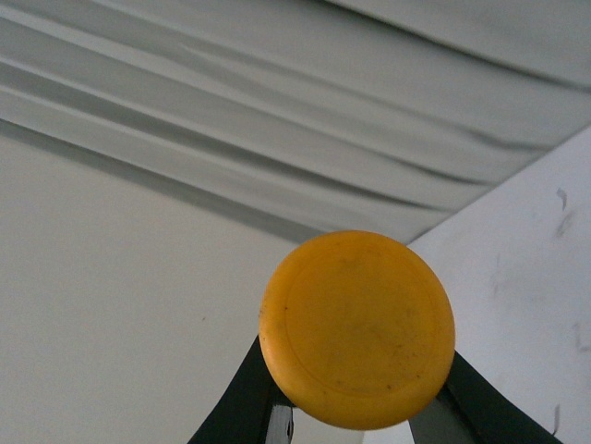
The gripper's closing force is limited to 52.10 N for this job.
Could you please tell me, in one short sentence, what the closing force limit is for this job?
The closing force limit is 52.10 N.
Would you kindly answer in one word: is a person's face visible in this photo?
No
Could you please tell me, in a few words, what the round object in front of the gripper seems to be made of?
Smooth, hard plastic
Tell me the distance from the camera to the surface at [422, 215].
73.5 cm
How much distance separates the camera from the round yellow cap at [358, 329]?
6.6 cm
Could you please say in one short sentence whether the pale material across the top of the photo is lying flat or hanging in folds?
It is hanging in folds.
